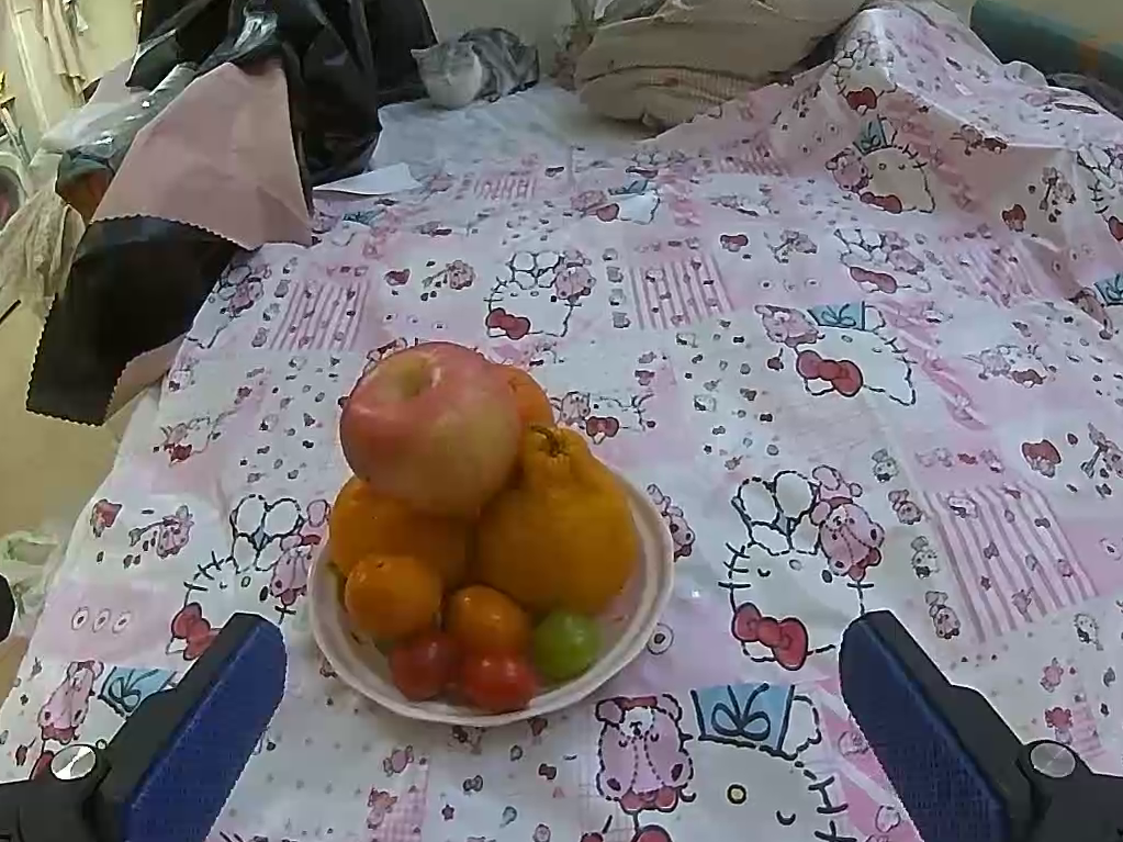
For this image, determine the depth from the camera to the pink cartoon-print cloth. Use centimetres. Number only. 48.6
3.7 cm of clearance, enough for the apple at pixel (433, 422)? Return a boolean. false
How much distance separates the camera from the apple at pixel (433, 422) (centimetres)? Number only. 27.8
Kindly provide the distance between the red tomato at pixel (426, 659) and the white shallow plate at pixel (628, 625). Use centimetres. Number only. 10.1
